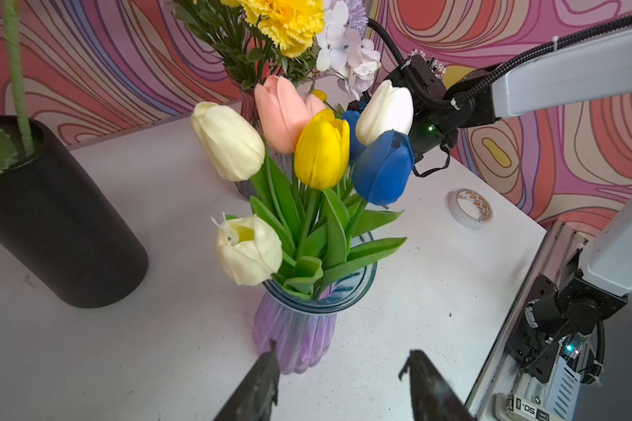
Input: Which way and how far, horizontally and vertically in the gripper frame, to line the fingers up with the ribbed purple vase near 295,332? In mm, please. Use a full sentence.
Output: To center the ribbed purple vase near 295,332 on the tool axis, the gripper moves 46 millimetres to the left and 137 millimetres down.
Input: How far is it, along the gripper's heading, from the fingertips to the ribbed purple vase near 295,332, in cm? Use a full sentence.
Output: The forward distance from the fingertips along the gripper's pointing direction to the ribbed purple vase near 295,332 is 13.2 centimetres.
